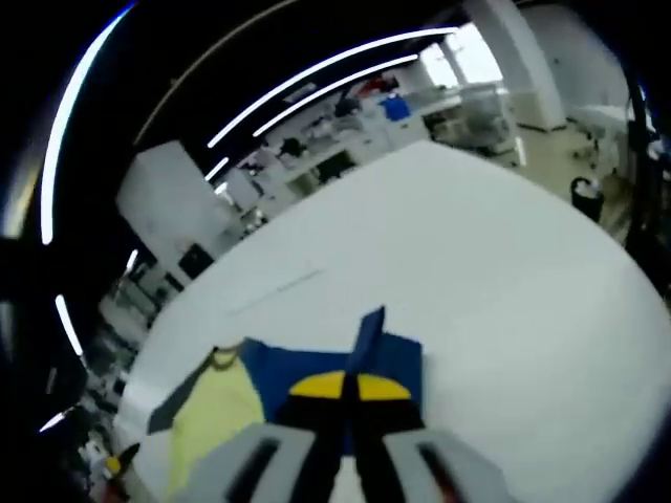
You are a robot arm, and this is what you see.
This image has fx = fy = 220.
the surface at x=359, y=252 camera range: 41.4 centimeters
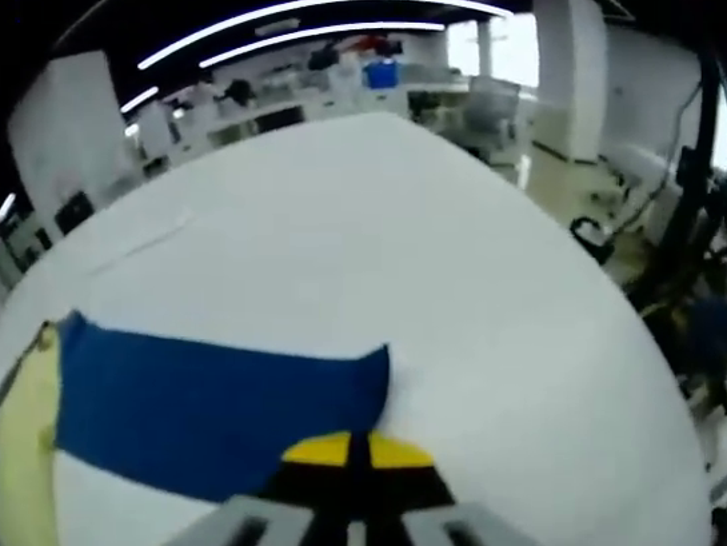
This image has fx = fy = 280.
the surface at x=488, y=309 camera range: 17.4 centimeters
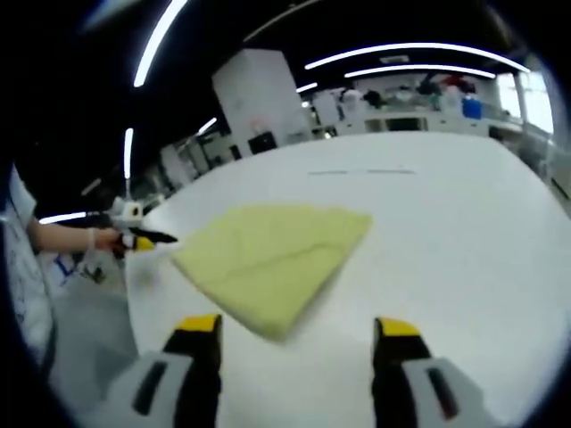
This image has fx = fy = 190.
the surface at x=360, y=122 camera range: 194.8 centimeters
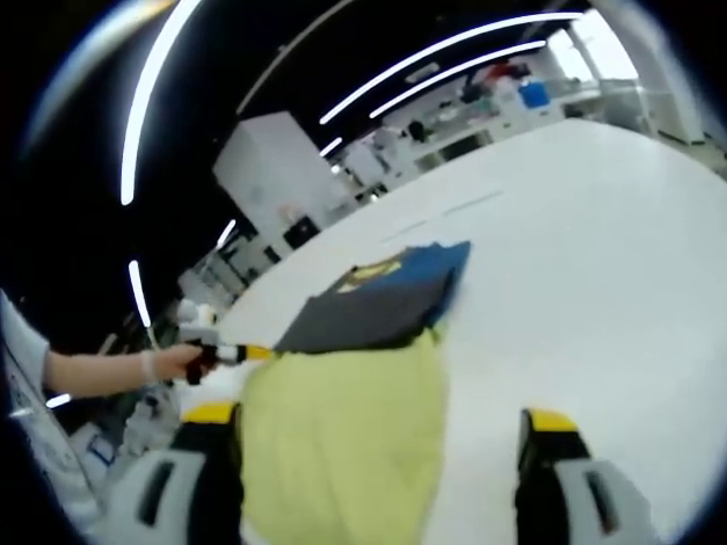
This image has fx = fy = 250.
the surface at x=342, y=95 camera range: 418.7 centimeters
